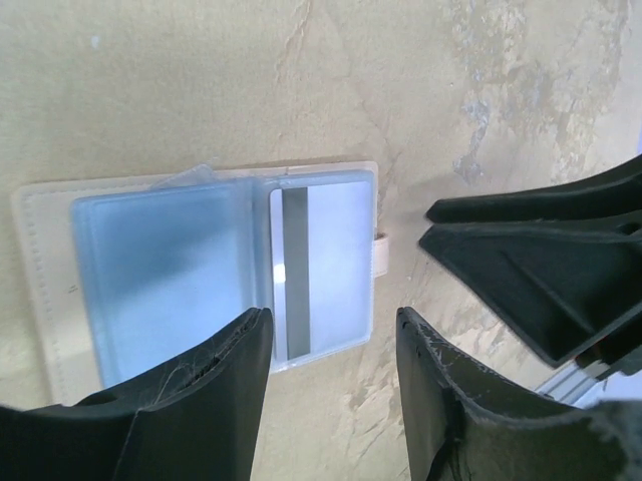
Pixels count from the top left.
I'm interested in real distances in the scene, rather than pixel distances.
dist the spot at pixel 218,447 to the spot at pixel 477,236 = 5.4 inches
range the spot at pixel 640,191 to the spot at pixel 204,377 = 7.5 inches
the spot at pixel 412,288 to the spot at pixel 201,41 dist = 7.4 inches
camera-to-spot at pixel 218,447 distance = 3.5 inches
